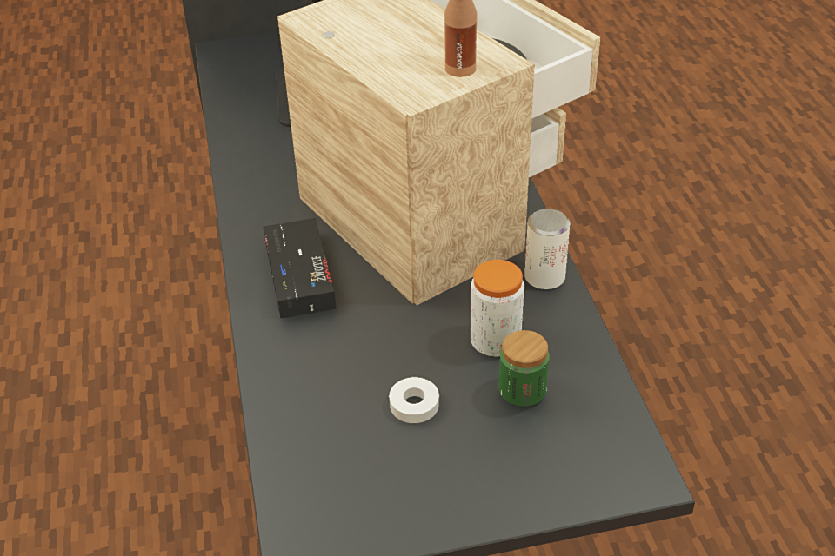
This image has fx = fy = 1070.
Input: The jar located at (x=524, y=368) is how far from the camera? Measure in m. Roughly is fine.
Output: Around 1.5 m.
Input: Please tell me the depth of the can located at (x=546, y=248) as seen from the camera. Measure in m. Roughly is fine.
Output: Around 1.7 m.
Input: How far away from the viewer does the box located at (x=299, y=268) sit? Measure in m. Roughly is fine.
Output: Around 1.7 m.
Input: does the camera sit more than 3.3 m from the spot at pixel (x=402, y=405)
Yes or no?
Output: No.
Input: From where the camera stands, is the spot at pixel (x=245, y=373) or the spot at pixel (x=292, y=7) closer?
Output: The spot at pixel (x=245, y=373).
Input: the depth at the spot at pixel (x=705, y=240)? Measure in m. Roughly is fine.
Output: Around 3.2 m.
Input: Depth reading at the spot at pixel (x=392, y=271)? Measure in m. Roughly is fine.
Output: Around 1.7 m.
